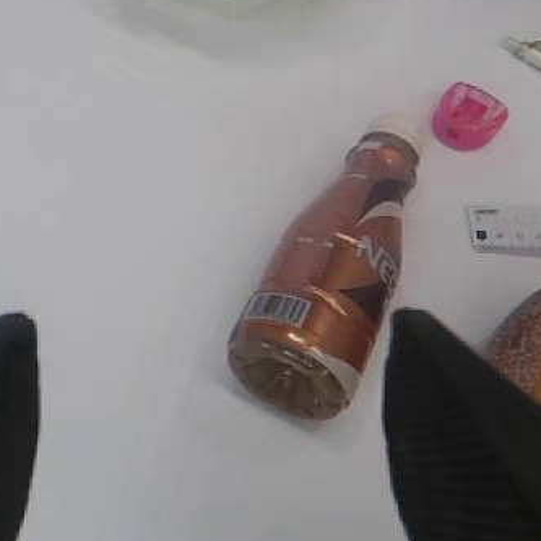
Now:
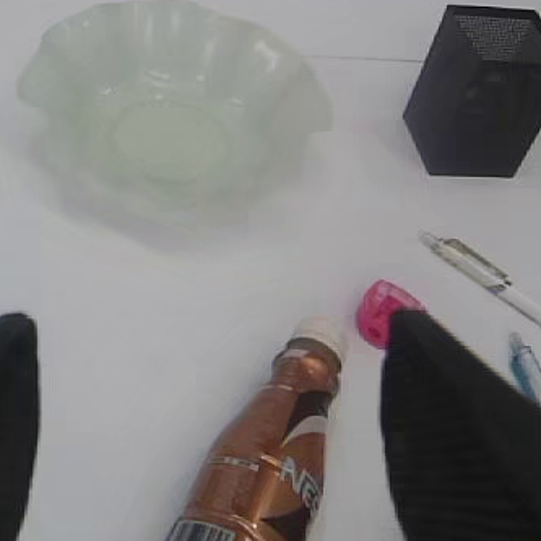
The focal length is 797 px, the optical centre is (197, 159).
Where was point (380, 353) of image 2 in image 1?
[458, 154]
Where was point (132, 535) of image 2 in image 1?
[207, 318]
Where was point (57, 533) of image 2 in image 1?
[133, 316]
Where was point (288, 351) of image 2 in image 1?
[362, 144]
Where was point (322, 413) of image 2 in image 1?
[398, 201]
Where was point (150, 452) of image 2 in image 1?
[221, 245]
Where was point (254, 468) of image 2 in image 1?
[329, 245]
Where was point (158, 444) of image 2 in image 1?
[229, 238]
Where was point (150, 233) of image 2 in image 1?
[213, 44]
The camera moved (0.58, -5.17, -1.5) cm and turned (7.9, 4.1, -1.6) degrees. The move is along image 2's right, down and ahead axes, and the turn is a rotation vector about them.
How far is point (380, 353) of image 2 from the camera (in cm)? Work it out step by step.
In image 1: (458, 154)
Lens distortion: small
Corrected for the turn = (458, 154) rotated by (-7.9, -4.1, 1.6) degrees = (397, 270)
Disparity in y = 270 - 353 = -83 px
Pixels from centre = 270 - 159 = 111 px
Depth = (focal length * move down - pixels from centre * move ahead) / disparity = (797 * (-5.17) - 111 * (-1.5)) / (-83) = (-4120.49 - (-166.5)) / (-83) = -3953.99 / (-83) = 47.6 cm
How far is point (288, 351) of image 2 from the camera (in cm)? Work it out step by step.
In image 1: (362, 144)
Lens distortion: small
Corrected for the turn = (362, 144) rotated by (-7.9, -4.1, 1.6) degrees = (303, 258)
Disparity in y = 258 - 351 = -93 px
Pixels from centre = 258 - 159 = 99 px
Depth = (focal length * move down - pixels from centre * move ahead) / disparity = (797 * (-5.17) - 99 * (-1.5)) / (-93) = (-4120.49 - (-148.5)) / (-93) = -3971.99 / (-93) = 42.7 cm
